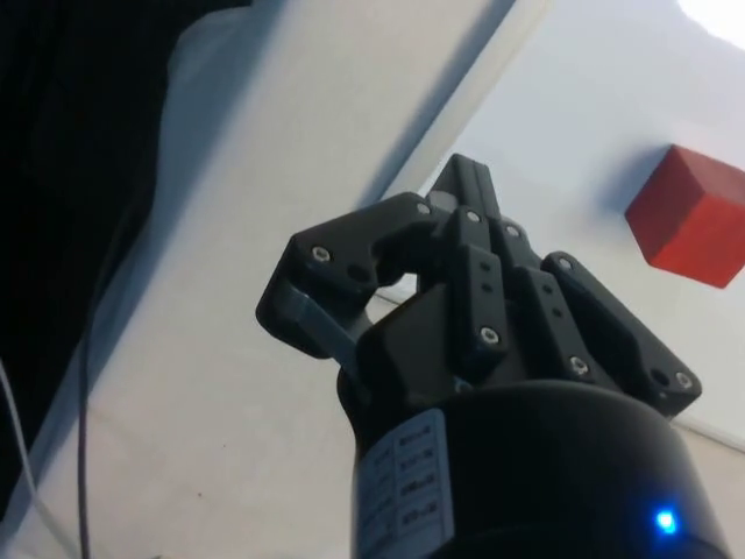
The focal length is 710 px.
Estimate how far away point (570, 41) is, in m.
0.351
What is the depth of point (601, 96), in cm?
36.9
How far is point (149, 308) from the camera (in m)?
0.470
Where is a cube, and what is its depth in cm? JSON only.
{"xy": [693, 217], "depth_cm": 35.5}
